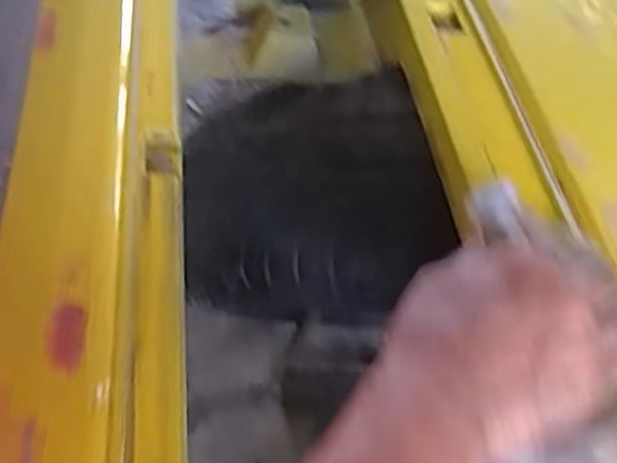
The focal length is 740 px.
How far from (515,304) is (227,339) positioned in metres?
0.791

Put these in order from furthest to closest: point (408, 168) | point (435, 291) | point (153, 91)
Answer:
point (408, 168) > point (153, 91) > point (435, 291)

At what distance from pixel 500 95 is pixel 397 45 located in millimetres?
89

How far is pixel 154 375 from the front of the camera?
1.223 feet

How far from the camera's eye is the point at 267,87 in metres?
0.643

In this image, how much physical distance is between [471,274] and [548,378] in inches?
2.28

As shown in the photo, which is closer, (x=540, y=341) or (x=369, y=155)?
(x=540, y=341)

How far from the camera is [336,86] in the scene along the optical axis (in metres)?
0.623

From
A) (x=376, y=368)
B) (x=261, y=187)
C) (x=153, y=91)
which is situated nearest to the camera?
(x=376, y=368)

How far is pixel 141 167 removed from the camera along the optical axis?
44.9cm

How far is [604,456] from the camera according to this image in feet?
1.221

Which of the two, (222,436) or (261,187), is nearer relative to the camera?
(261,187)

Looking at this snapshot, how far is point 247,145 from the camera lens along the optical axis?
648 mm

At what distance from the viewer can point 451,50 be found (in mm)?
605

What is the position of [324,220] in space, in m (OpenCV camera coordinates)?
(0.012, -0.009, 0.594)

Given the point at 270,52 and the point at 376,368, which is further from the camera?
the point at 270,52

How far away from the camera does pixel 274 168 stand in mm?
624

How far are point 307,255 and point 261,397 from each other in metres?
0.567

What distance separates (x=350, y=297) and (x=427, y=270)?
0.809ft

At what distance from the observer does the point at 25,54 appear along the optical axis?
4.786ft

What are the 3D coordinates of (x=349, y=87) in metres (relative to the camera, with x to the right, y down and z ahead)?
(0.034, -0.121, 0.622)

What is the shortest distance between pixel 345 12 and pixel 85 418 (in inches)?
16.63

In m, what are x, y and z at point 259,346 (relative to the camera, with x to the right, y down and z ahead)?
(-0.074, 0.168, 1.113)
